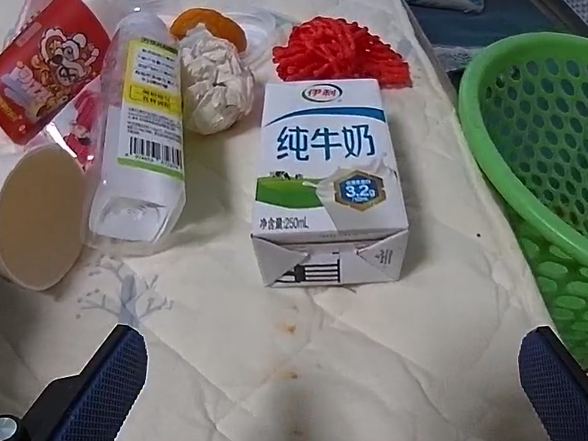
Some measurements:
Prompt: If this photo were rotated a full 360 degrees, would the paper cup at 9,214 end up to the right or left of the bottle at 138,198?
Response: left

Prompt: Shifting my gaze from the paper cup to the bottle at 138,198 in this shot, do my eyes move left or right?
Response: right

